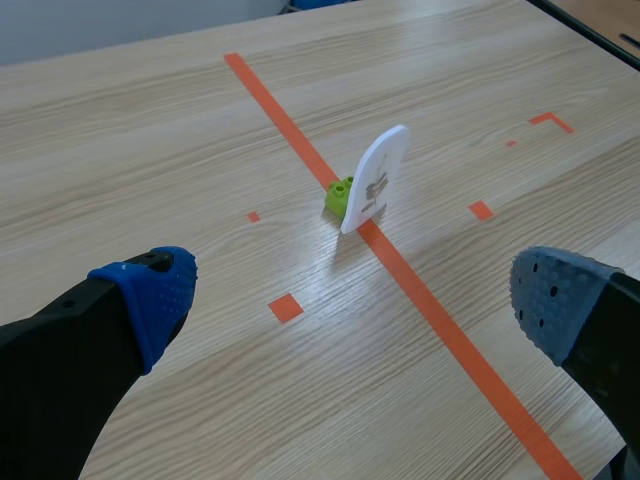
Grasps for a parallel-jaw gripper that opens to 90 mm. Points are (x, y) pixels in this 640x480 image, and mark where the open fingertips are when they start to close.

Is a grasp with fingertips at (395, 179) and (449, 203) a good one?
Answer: No

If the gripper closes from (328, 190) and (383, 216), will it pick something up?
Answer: No

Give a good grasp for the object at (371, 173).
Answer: [[356, 147], [400, 185]]

